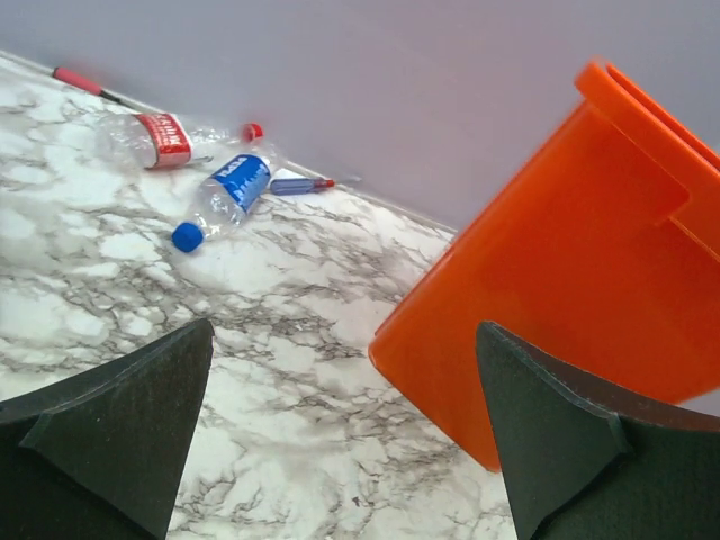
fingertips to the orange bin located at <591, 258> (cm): 28.7
